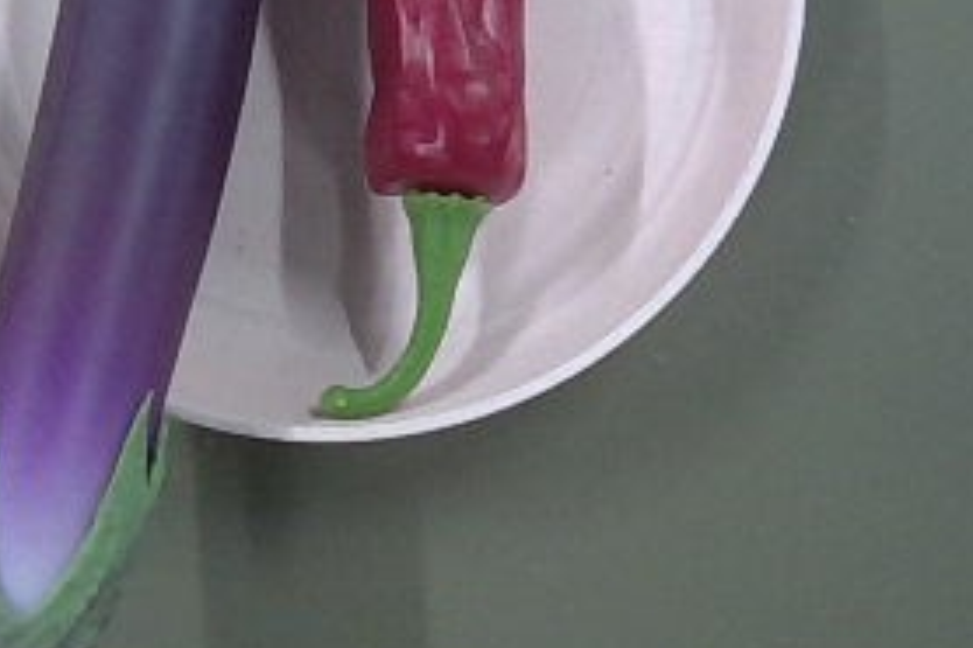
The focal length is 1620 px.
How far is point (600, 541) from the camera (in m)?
0.356
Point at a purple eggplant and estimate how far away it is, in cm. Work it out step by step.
Location: (43, 478)
Edge pixels: (21, 187), (213, 227)
Apparent span = sqrt((213 - 21)**2 + (227 - 187)**2) = 196 px
True span ~ 3.6 cm
Distance = focal length * true span / apparent span = 1620 * 3.6 / 196 = 29.8 cm
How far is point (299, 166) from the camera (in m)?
0.356
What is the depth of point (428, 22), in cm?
32.3
